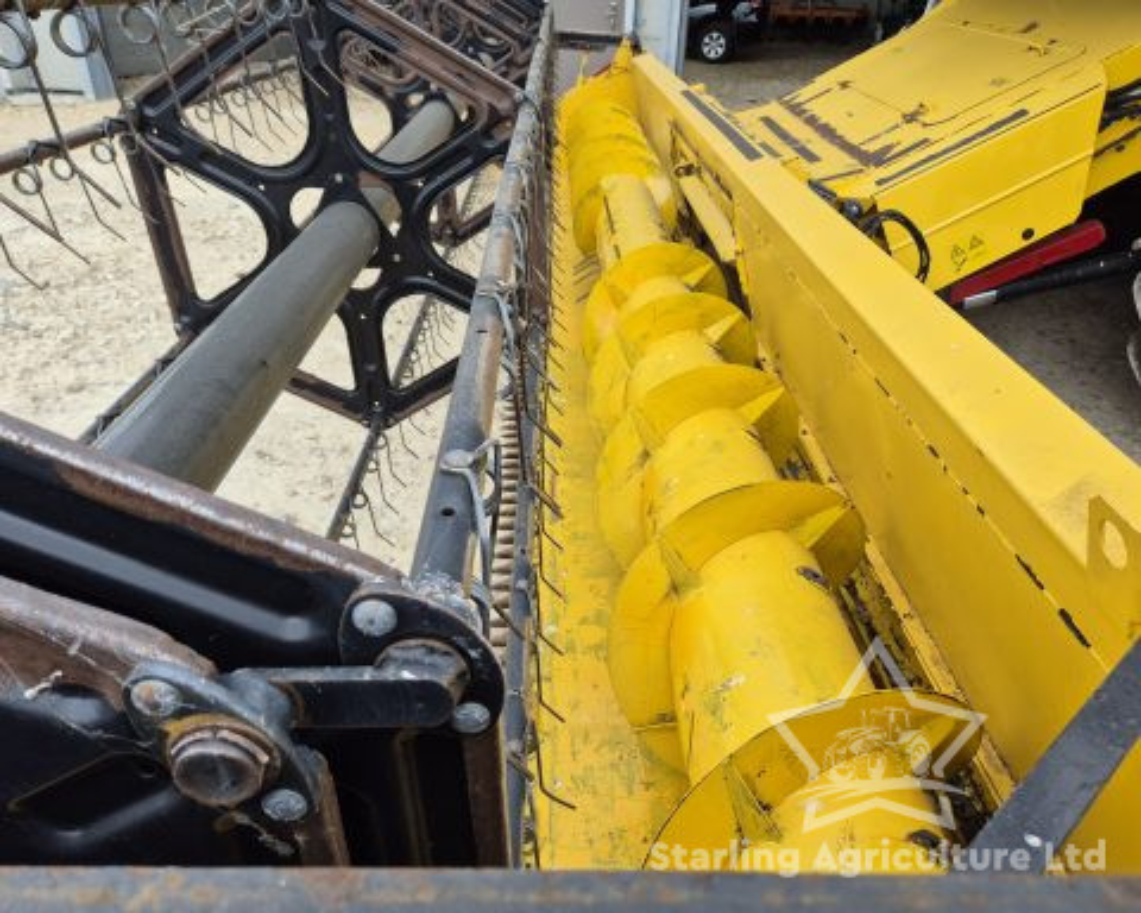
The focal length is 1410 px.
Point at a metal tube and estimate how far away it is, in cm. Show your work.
Pixel: (262, 334)
Edges: (153, 467), (448, 105)
Span in the image = √((448 - 153)² + (467 - 105)²) = 467 px
True span ≈ 95.0 cm
Distance = focal length · true span / span in the image = 1410 · 95.0 / 467 = 286.8 cm
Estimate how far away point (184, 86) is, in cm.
363.9
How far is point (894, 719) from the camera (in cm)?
181.3
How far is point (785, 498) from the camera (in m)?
2.162
